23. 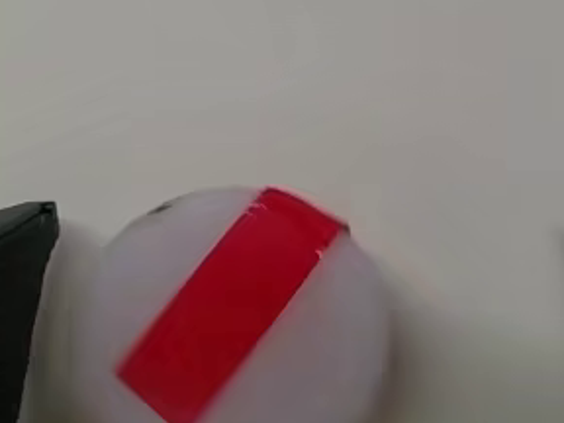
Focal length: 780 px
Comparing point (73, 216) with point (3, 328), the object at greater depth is point (73, 216).
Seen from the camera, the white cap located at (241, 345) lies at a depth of 8 centimeters.
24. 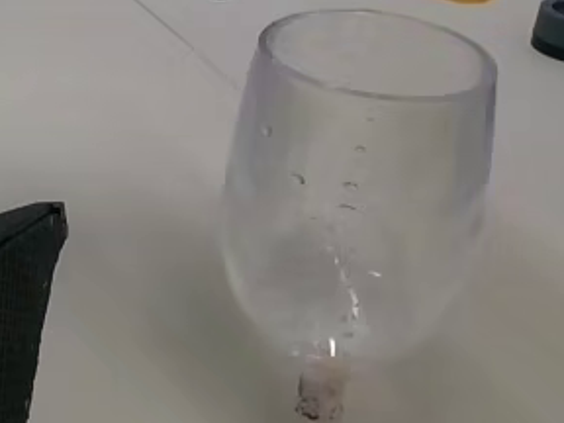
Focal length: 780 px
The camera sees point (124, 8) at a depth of 63 centimeters.
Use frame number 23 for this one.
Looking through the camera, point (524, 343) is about 10 centimeters away.
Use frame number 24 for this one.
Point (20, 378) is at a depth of 9 centimeters.
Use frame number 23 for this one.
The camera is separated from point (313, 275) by 9 centimeters.
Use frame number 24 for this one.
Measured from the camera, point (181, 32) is 60 centimeters away.
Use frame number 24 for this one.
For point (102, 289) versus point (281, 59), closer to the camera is point (281, 59).
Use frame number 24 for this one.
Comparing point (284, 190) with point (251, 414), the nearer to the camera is point (284, 190).
